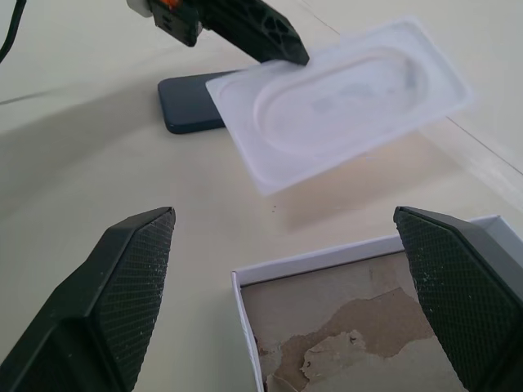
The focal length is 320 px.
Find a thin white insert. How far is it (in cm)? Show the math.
Location: (343, 102)
Endpoints: (321, 50), (365, 151)
Size in the image = sqrt((365 - 321)^2 + (151 - 50)^2) = 110 px
Physical size: about 7.9 cm
Distance from the camera = focal length * physical size / size in the image = 320 * 7.9 / 110 = 23.0 cm
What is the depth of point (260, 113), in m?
0.21
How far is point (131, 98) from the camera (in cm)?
31.3
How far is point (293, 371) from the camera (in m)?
0.16
